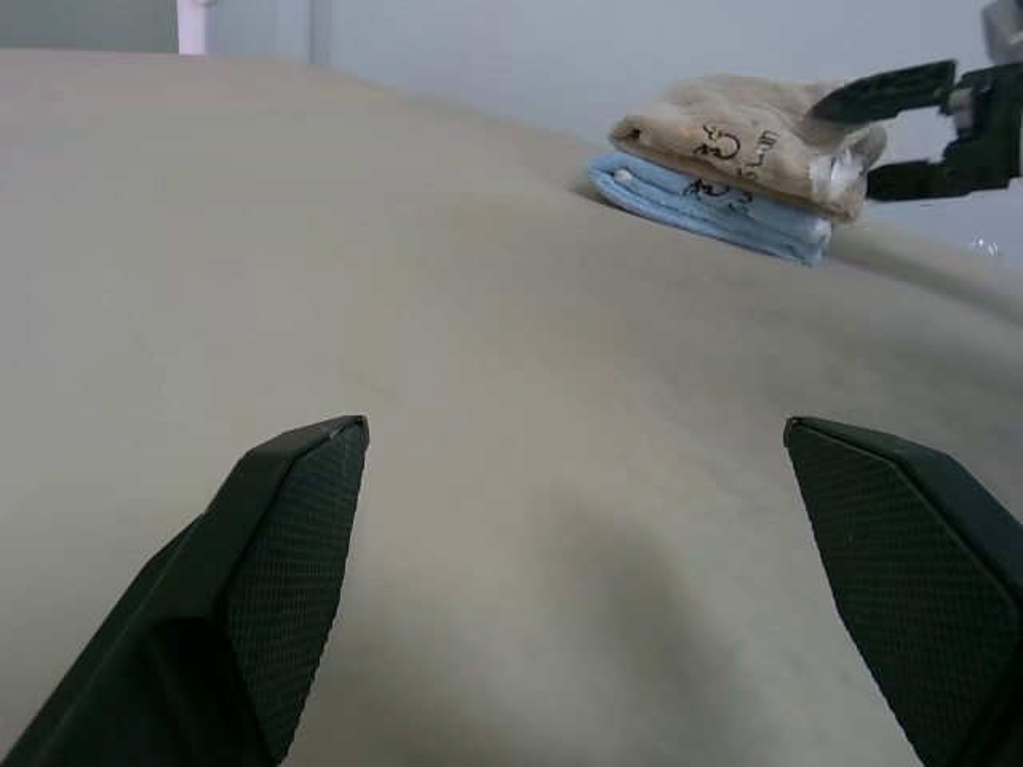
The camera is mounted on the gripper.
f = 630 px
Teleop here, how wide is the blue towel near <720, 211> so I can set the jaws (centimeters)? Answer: Just about 3.1 centimeters.
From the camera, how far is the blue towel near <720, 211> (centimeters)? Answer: It's about 38.3 centimeters away.
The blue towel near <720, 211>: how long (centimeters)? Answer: Probably 15.1 centimeters.
